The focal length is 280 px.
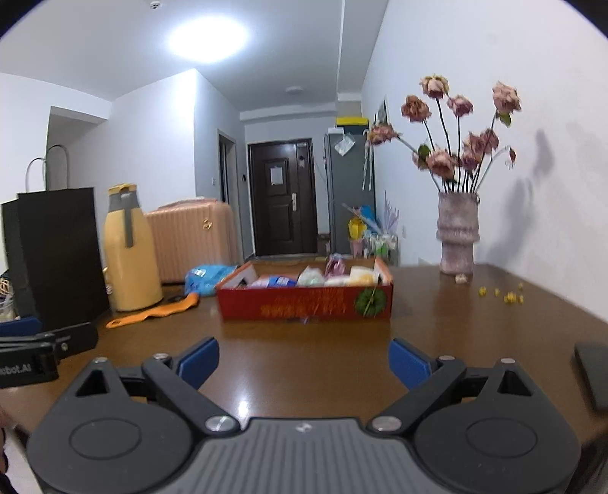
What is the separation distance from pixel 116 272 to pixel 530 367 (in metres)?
0.818

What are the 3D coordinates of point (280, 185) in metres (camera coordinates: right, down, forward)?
(-0.453, -1.565, 4.811)

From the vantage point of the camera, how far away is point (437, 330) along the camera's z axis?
426mm

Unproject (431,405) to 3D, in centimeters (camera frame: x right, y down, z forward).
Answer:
(3.3, 3.4, 6.3)

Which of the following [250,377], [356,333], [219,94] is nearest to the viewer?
[250,377]

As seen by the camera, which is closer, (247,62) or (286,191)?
(247,62)

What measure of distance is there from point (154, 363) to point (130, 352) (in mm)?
413

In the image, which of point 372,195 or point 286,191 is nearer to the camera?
point 372,195

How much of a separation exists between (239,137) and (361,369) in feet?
15.673

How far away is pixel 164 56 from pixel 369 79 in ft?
7.288

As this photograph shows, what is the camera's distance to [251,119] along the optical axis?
430.4 cm

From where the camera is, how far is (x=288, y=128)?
4528 mm

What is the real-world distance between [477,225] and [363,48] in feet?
8.176

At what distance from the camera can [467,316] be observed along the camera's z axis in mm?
460

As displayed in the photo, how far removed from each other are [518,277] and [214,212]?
0.886 m

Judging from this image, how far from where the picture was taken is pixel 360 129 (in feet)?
9.858

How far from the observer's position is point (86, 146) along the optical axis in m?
2.653

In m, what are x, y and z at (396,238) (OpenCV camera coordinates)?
(0.729, -0.284, 2.190)

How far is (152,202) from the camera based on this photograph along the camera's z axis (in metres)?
2.798

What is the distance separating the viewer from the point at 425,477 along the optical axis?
3.8 centimetres

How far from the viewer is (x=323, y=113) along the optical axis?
14.188ft

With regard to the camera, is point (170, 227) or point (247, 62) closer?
point (170, 227)

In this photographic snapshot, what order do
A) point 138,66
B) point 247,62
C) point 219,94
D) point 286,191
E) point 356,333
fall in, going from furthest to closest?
point 286,191 > point 219,94 > point 247,62 > point 138,66 > point 356,333
